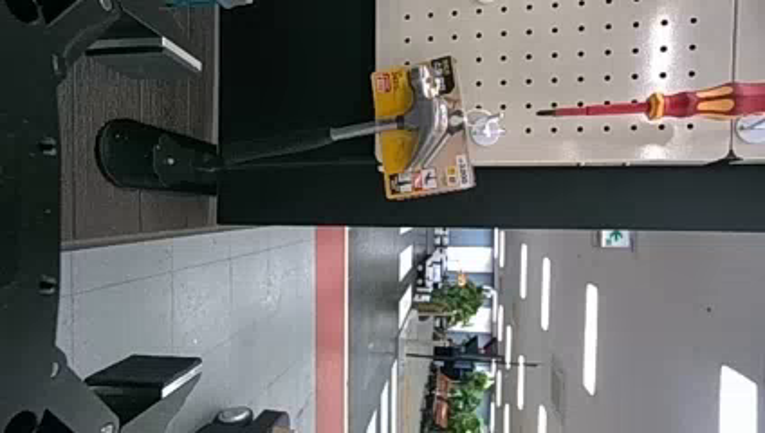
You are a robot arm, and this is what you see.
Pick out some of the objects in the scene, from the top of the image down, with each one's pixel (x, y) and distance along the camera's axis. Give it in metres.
- white pegboard: [522, 58]; 0.461 m
- red yellow screwdriver: [728, 101]; 0.345 m
- white plastic hook: [484, 127]; 0.457 m
- green potted plant: [459, 304]; 5.815 m

